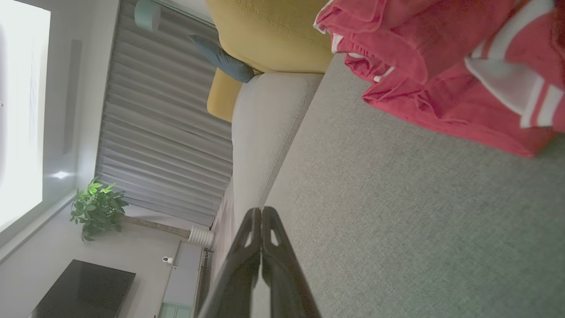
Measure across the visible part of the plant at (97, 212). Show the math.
Physical size ≈ 75.5 cm
Opposite edges: (90, 240), (104, 186)
Size in pixels = √((104 − 90)² + (240 − 186)²) = 56 px
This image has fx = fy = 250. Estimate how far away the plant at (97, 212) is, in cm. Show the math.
Distance = focal length × physical size ÷ size in pixels = 250 × 75.5 ÷ 56 = 337.1 cm
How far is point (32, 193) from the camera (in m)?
2.906
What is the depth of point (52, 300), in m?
2.280
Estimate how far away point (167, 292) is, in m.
2.598
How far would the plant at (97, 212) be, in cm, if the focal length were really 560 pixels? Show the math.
Distance = focal length × physical size ÷ size in pixels = 560 × 75.5 ÷ 56 = 755.0 cm
